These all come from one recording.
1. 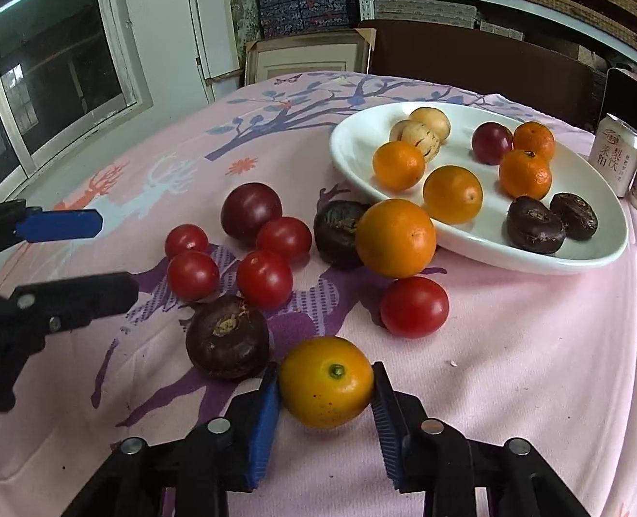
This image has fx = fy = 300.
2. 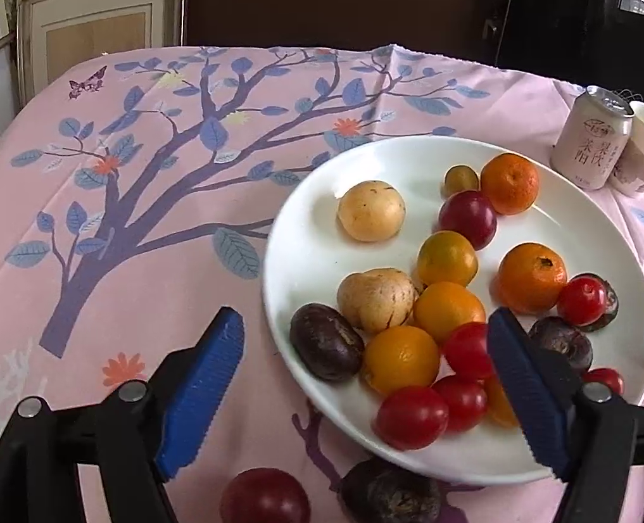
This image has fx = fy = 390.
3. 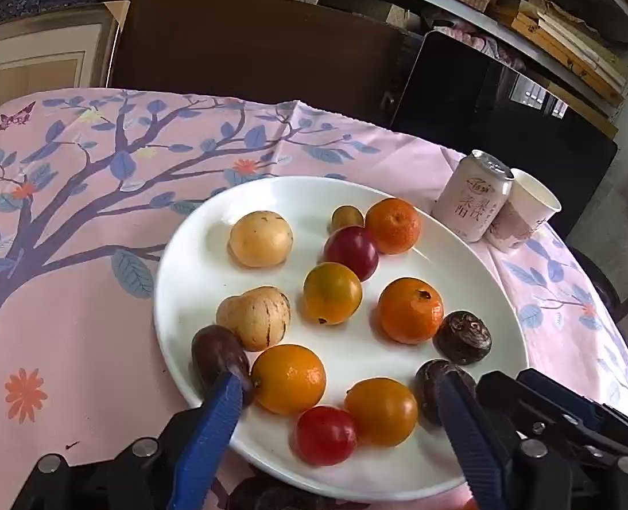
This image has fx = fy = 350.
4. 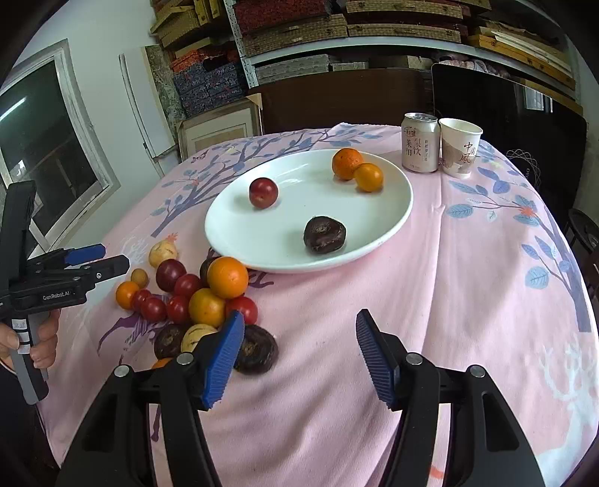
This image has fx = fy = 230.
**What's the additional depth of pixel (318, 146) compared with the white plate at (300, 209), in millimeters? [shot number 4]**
148

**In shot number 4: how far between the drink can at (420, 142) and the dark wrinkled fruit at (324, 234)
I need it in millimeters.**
222

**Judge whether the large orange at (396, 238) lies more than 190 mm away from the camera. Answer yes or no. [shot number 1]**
no

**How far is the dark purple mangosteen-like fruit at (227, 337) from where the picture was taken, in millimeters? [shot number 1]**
125

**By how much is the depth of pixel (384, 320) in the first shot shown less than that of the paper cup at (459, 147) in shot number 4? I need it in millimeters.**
118

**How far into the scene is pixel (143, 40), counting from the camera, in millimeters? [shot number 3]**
800

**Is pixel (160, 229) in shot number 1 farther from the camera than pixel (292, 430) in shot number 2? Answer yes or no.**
yes

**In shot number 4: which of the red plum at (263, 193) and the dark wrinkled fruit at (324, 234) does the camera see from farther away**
red plum

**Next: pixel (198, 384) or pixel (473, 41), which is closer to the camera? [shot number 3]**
pixel (198, 384)

